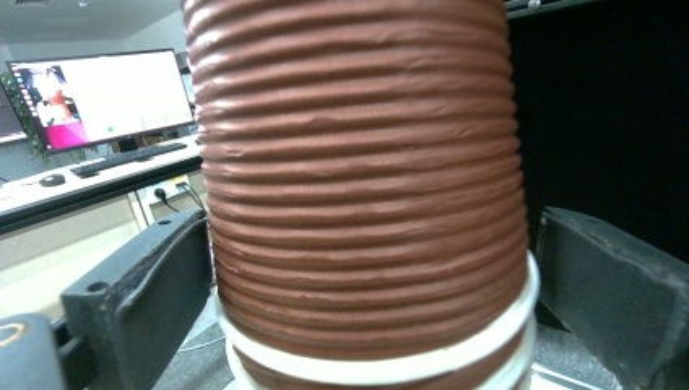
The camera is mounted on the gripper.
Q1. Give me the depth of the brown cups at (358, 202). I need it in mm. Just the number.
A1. 52

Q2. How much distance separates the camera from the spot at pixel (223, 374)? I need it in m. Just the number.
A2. 1.276

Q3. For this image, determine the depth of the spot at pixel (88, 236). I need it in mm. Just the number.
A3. 1220

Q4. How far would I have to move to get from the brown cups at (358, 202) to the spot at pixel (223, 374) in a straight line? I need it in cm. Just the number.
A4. 145.4

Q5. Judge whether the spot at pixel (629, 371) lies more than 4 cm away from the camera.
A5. yes

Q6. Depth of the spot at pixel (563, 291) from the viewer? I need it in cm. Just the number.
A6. 8.3

